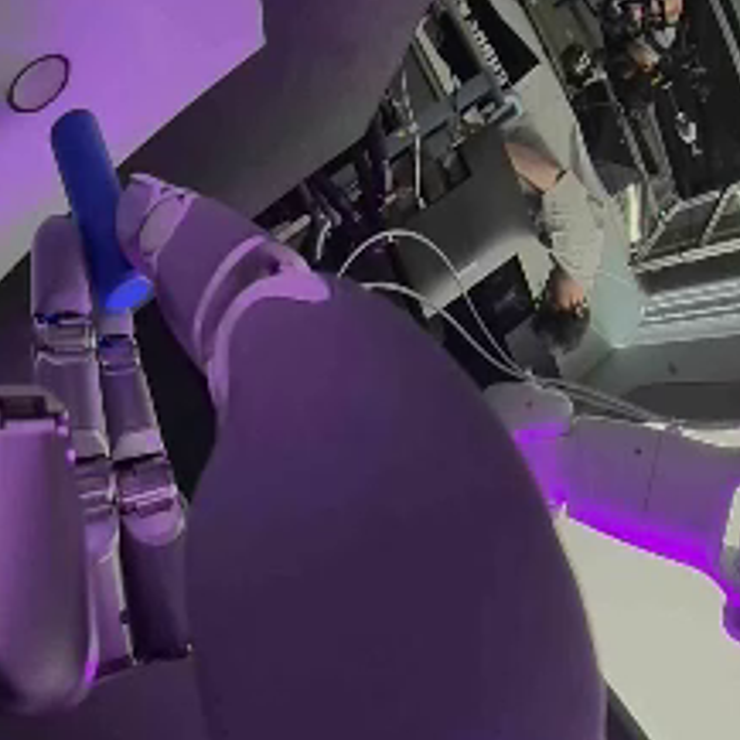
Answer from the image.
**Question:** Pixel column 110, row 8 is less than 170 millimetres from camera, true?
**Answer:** yep

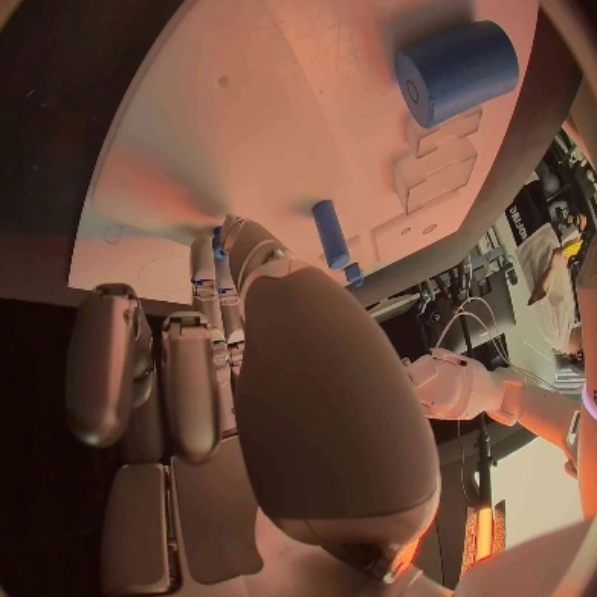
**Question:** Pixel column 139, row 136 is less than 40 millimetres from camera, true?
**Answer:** nope

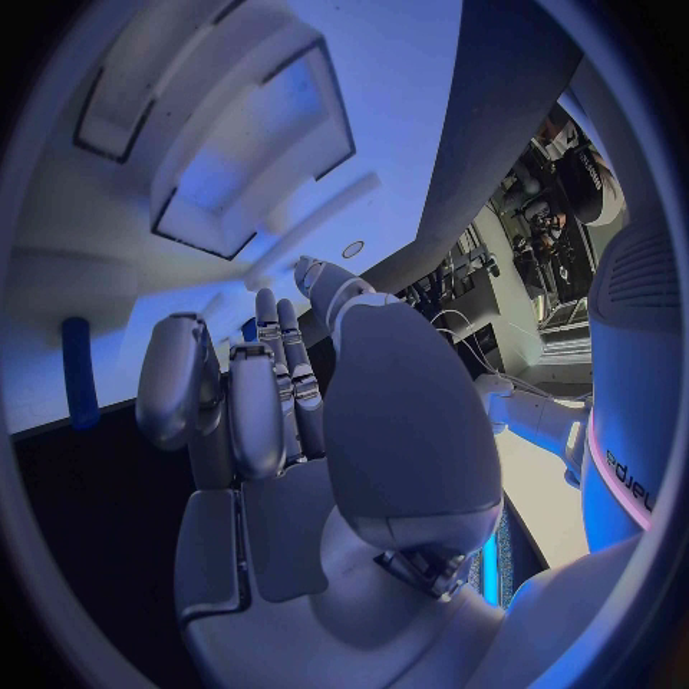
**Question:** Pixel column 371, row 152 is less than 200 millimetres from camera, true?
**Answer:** yep

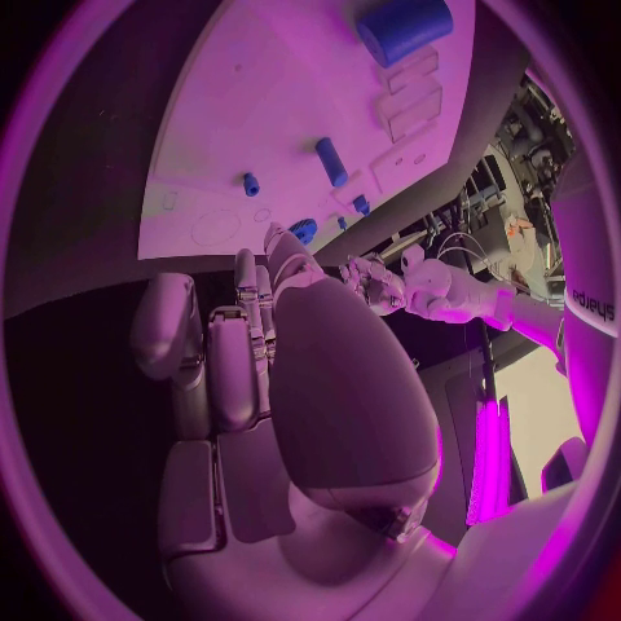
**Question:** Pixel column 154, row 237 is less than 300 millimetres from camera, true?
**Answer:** yep

